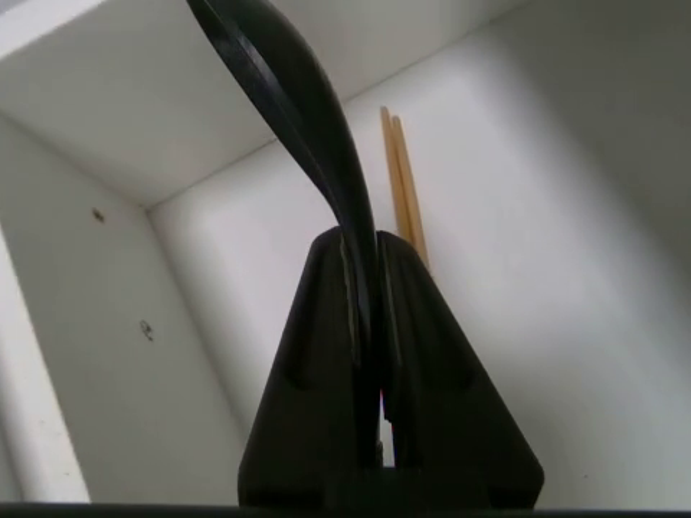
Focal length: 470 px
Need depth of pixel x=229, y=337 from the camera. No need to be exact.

269 millimetres

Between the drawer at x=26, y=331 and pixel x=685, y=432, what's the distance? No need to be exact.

265 millimetres

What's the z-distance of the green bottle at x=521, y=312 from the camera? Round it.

I can't answer that: there isn't a green bottle in the photo.

